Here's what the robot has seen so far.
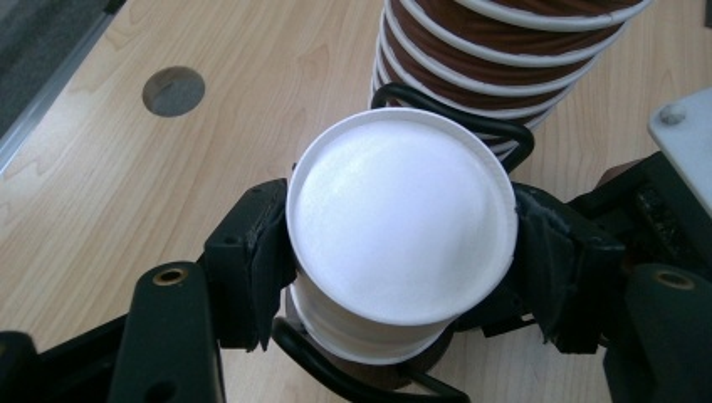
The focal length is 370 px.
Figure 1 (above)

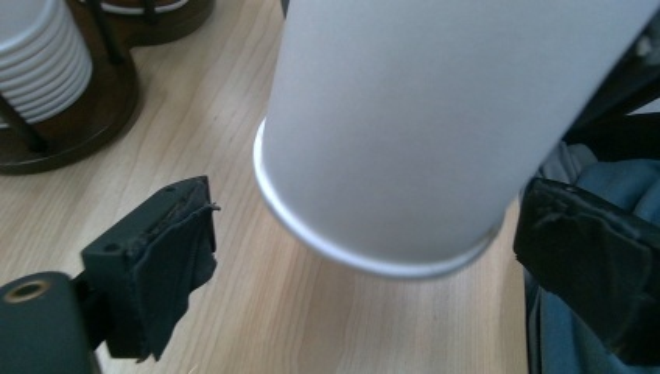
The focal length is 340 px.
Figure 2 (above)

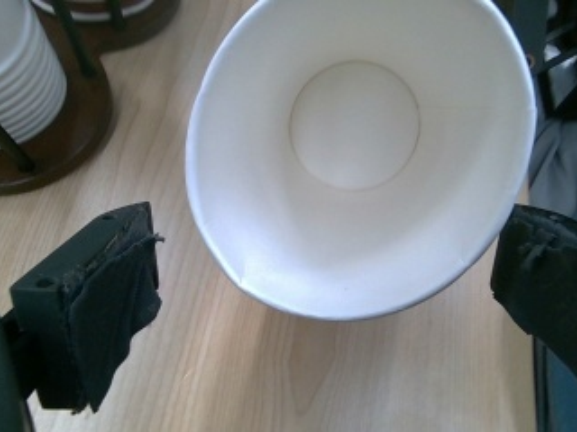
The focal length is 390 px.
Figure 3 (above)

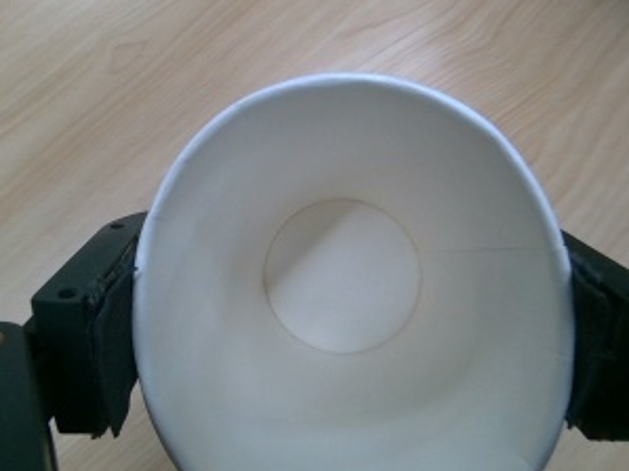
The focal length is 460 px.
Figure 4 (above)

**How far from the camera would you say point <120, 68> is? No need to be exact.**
Somewhere near 19 cm.

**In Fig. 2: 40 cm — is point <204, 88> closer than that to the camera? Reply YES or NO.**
YES

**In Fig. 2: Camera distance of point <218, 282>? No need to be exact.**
I'd estimate 17 cm.

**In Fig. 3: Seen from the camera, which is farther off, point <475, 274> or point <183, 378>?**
Point <475, 274>.

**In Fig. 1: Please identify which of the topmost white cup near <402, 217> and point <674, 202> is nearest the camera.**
The topmost white cup near <402, 217>, I think.

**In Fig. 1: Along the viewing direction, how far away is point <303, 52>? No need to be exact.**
31 cm, roughly.

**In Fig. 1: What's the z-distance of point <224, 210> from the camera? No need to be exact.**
Around 26 cm.

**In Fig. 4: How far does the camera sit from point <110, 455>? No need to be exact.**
16 cm.

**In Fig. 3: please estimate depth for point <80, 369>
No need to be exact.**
I'd estimate 6 cm.

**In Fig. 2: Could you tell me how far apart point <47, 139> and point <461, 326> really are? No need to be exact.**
Roughly 24 cm.

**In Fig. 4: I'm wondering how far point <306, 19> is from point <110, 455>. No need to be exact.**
Approximately 20 cm.

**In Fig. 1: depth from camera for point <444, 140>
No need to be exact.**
Maybe 10 cm.

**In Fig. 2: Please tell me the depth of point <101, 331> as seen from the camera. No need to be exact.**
That's 6 cm.

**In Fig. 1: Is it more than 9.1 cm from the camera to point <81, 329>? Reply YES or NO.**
YES

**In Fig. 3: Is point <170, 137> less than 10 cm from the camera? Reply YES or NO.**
NO

